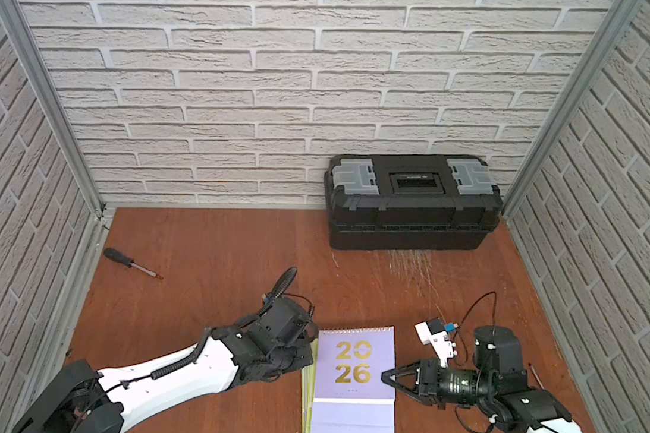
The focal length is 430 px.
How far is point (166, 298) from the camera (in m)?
1.04
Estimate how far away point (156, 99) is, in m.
1.02
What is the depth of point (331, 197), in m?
1.06
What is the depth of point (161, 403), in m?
0.50
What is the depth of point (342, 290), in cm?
106.6
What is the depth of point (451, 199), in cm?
101.4
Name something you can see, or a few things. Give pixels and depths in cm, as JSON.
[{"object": "black handled screwdriver", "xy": [111, 253], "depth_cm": 111.0}, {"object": "black plastic toolbox", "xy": [375, 202], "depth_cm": 101.5}]
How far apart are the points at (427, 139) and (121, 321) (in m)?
0.89
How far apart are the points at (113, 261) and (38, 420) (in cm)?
69.1
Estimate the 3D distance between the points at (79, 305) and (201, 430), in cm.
44.6
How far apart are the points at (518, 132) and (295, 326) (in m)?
0.83
